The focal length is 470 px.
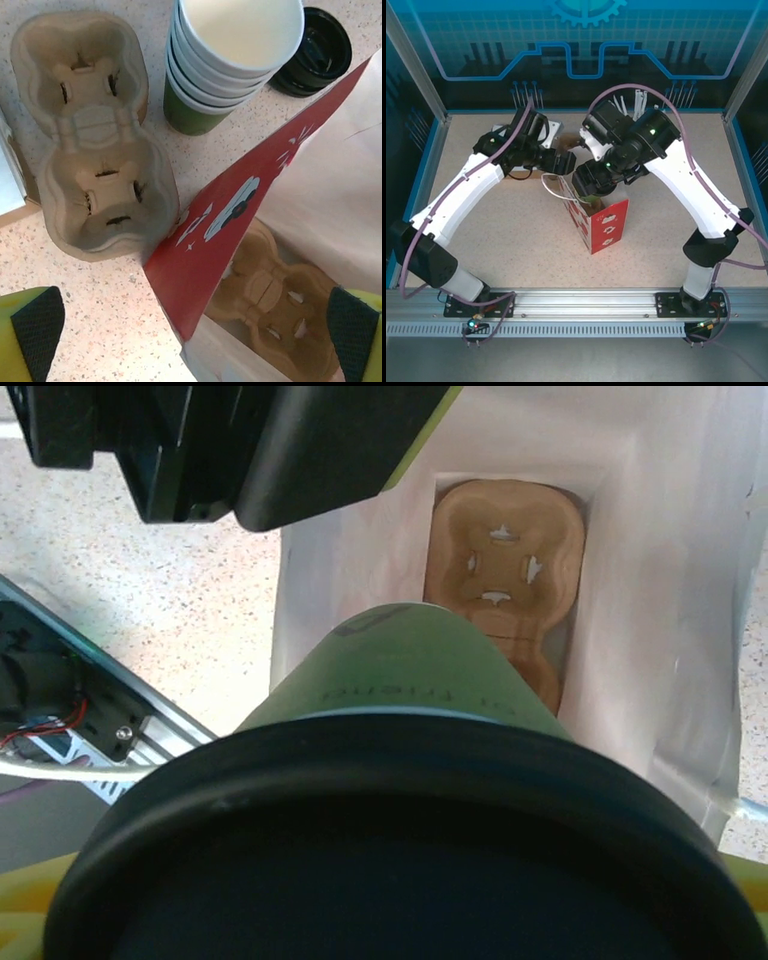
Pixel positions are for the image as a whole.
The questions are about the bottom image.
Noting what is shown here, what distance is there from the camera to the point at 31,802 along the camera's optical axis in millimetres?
507

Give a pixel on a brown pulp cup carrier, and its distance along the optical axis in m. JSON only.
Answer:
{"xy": [511, 566], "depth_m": 0.343}

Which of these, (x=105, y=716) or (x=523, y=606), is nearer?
(x=523, y=606)

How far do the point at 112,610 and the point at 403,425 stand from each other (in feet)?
1.455

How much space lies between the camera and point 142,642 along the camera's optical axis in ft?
1.473

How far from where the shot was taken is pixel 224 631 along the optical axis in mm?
430

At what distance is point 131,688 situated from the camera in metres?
0.456

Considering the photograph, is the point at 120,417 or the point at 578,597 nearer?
the point at 120,417

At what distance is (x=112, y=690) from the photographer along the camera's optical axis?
0.452 metres

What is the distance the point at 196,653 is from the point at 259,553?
11.2cm

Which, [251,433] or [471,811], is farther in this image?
[251,433]

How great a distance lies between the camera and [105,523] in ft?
1.457

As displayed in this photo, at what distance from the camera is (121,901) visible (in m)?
0.063

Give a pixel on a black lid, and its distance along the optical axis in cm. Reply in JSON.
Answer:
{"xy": [396, 852], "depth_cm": 5.4}

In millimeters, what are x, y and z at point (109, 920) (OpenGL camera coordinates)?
(-36, -32, -61)

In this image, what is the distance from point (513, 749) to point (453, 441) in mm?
288

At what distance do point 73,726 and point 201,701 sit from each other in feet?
0.459

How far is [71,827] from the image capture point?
0.495 metres

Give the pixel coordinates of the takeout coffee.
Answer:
[396,674]

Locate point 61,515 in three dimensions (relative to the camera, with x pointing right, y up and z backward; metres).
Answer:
(-0.316, 0.159, -0.453)
